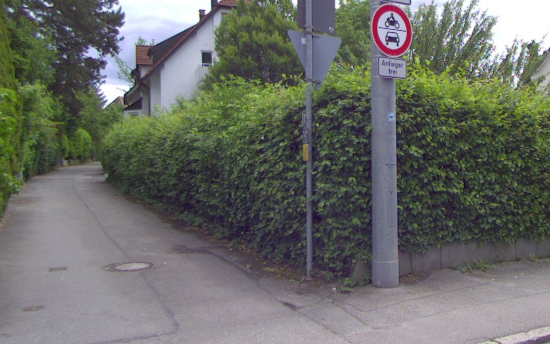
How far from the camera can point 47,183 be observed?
22436 millimetres

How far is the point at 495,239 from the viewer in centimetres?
711

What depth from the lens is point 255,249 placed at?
8176 mm

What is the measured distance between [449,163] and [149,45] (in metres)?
31.8

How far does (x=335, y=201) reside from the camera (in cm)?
614

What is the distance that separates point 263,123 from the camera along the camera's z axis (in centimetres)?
728

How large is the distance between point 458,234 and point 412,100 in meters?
1.89

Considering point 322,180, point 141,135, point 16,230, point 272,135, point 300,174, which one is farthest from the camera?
point 141,135

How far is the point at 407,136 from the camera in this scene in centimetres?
636

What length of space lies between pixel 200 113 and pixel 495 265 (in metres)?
6.75

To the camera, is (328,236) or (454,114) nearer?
(328,236)

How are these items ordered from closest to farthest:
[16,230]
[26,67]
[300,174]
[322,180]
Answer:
1. [322,180]
2. [300,174]
3. [16,230]
4. [26,67]

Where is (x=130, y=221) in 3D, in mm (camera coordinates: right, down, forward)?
(-3076, 1026, 11369)

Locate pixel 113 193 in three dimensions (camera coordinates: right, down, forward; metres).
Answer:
(-5.47, 0.71, 18.06)

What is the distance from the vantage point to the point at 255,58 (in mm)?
28429

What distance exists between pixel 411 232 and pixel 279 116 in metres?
2.35

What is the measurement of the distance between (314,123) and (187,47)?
29.9 m

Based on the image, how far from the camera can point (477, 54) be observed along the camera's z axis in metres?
19.4

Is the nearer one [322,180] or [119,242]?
[322,180]

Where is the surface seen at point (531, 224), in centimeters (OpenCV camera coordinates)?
(389, 77, 748)

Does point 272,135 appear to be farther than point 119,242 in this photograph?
No

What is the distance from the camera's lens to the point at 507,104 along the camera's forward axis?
726 cm

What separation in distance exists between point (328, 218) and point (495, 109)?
3092 mm
